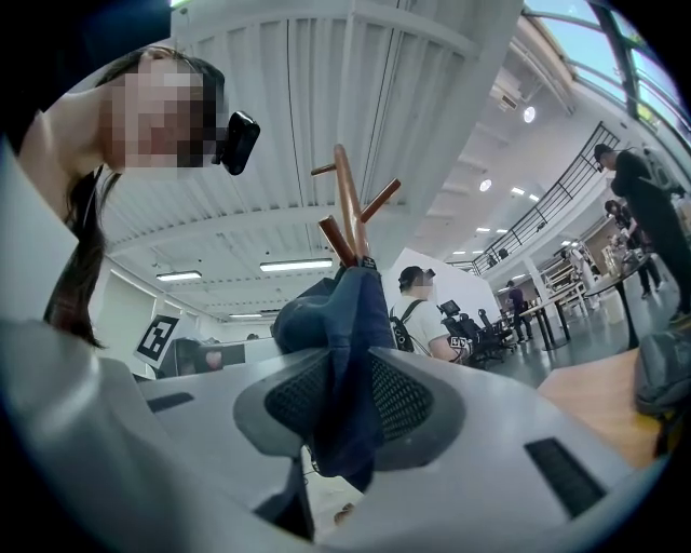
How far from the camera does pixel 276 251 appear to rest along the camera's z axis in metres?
2.694

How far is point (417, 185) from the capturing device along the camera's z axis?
1778 mm

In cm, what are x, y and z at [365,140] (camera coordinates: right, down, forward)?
(17.6, -128.2, 133.2)

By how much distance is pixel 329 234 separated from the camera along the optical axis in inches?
5.90

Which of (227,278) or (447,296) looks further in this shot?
(447,296)

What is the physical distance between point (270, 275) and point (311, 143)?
285.0 centimetres

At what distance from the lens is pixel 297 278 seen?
3.685 m

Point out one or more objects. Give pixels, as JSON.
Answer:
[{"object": "cap", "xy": [338, 323]}]

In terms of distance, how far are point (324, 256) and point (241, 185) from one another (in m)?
1.844

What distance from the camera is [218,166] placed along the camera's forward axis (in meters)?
1.257

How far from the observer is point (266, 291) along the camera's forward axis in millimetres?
3942

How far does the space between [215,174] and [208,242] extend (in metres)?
1.294

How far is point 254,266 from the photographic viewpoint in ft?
9.786

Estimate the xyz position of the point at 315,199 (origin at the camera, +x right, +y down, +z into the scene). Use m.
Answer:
(-0.391, -0.907, 1.901)

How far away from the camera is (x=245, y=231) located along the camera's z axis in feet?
7.055

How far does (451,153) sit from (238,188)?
2300mm

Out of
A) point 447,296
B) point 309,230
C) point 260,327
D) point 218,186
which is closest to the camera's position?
point 218,186

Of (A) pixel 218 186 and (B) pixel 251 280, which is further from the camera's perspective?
(B) pixel 251 280
